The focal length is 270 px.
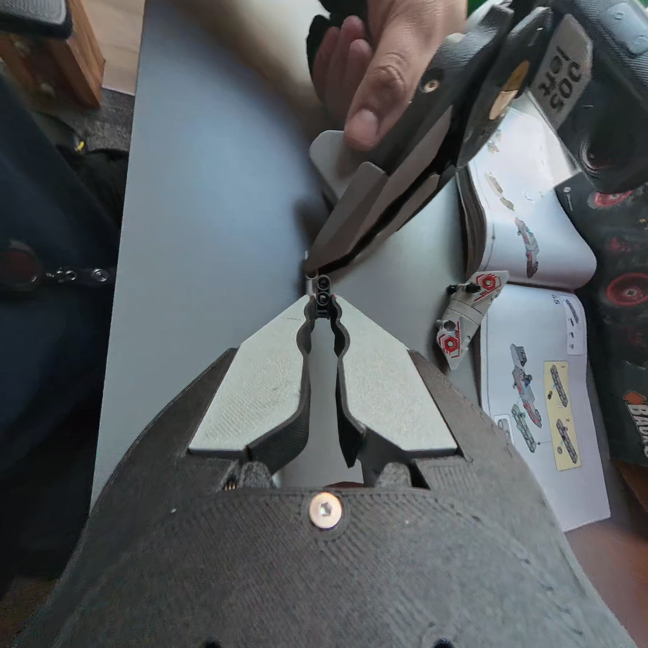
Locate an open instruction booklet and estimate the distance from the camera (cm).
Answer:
(533,385), 22.1 cm

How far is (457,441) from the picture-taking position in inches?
2.61

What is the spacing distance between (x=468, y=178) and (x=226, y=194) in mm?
193

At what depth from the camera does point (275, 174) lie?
0.18m

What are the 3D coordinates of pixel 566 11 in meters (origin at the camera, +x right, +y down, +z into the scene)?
(0.109, -0.140, 0.122)

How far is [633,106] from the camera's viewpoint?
0.371 ft

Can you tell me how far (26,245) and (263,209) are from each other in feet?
0.47

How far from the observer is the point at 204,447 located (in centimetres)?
6.4

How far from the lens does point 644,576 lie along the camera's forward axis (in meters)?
0.23

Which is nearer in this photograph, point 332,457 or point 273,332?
point 273,332

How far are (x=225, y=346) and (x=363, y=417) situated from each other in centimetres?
10.3

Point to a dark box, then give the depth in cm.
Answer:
(624, 280), 22.9 cm

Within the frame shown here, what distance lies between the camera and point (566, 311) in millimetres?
239

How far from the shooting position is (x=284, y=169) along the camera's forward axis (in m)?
0.18

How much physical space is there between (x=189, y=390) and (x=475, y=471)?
0.251ft

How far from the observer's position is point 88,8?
0.90m

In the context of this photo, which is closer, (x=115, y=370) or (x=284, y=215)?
(x=115, y=370)

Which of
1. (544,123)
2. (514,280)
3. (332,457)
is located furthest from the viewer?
(544,123)

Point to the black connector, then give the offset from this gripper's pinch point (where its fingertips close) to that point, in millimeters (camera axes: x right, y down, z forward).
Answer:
(323, 298), offset (0, 1, -13)

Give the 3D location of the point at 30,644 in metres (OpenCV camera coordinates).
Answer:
(-0.042, 0.046, 0.039)
